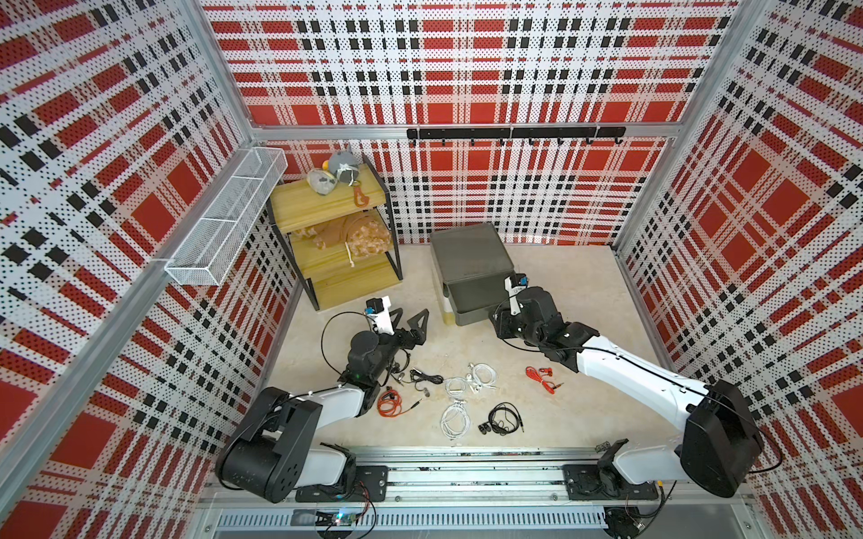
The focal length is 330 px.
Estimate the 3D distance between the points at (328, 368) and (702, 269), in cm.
96.8
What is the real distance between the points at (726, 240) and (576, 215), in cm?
46.7
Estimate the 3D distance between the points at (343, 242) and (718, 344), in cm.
102.4
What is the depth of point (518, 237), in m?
1.282
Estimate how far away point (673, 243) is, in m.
0.987
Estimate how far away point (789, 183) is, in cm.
65.1
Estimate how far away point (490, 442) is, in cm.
81.2
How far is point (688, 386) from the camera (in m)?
0.460
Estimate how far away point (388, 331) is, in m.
0.777
